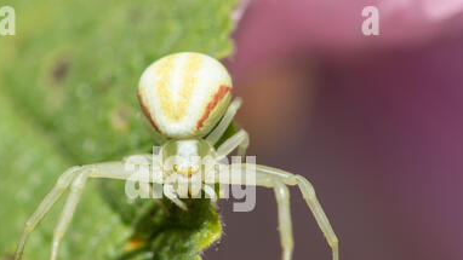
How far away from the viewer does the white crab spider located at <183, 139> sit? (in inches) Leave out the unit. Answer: 3.0
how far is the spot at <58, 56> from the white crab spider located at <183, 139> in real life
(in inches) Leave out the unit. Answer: 0.9
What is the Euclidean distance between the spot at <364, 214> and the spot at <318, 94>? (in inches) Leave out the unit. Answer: 0.4
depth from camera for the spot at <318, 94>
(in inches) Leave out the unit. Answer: 3.4
